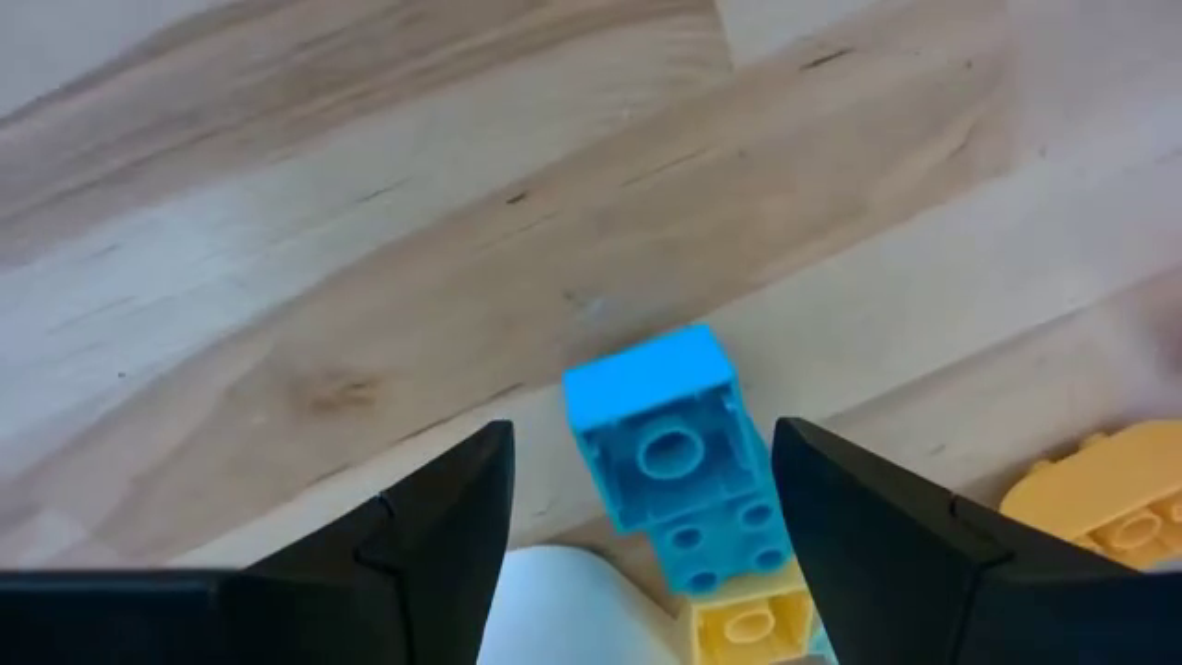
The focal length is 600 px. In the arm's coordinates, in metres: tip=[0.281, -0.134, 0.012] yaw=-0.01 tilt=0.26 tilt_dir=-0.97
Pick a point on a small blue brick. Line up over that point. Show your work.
Small blue brick: pixel (671, 446)
Spot straight below the gripper: (645, 425)
Offset right in the picture ≈ 0.006 m
Offset up in the picture ≈ -0.008 m
Picture right, in the arm's axes = (cos(yaw), sin(yaw)) = (cos(-0.01), sin(-0.01)) = (1.000, -0.010)
Picture up, in the arm's axes = (-sin(yaw), cos(yaw)) = (0.010, 1.000)
Move = offset right * picture right + offset up * picture up = 0.006 * (1.000, -0.010) + (-0.008) * (0.010, 1.000) = (0.006, -0.008) m
Target = tip + move = (0.281, -0.134) + (0.006, -0.008) = (0.287, -0.142) m
Distance to move = sqrt(0.006^2 + (-0.008)^2) = 0.010 m
Lined up to begin with (within 0.02 m)? 0.010 < 0.02, so yes
